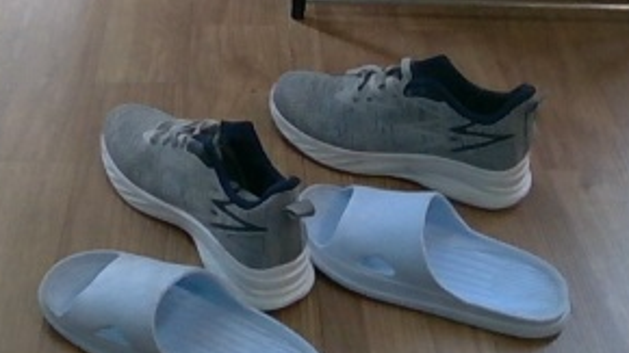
need width of the sneakers
The breadth of the sneakers is about 10.0 cm.
What's the z-distance of the slides from the camera?
The slides lies at roughly 64.7 cm from the camera.
